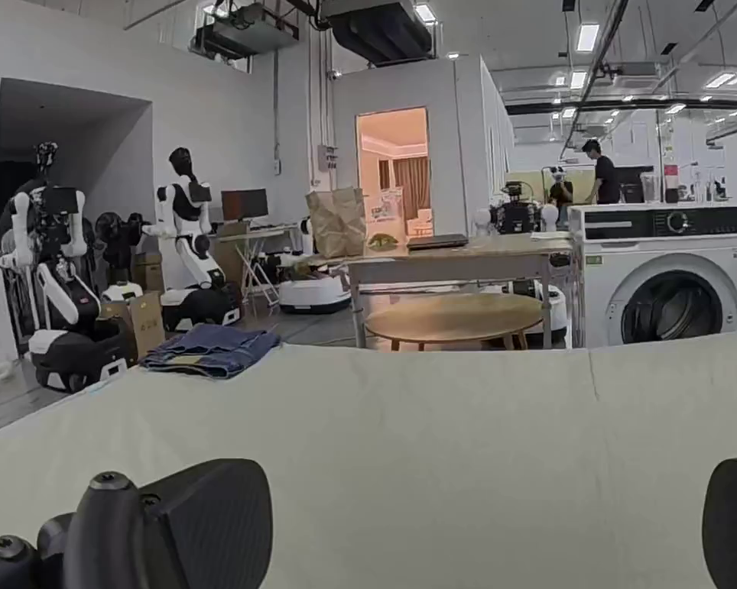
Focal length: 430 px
1. How much larger is the depth of the surface at (499, 62) than that of the surface at (407, 19)?
3.24 m.
2. How far does the camera sit from the surface at (239, 4)?
4.90 m.
3. Where along the depth axis is the surface at (522, 137), counting from the camera?
7.89 m.
4. Compared with the surface at (579, 395), is the surface at (157, 60) farther from the camera?
Yes.
5. Judging from the image, how far is the surface at (522, 137) from the surface at (239, 4)?
5.80 m.
6. depth from camera for the surface at (487, 152)
6.00 m.
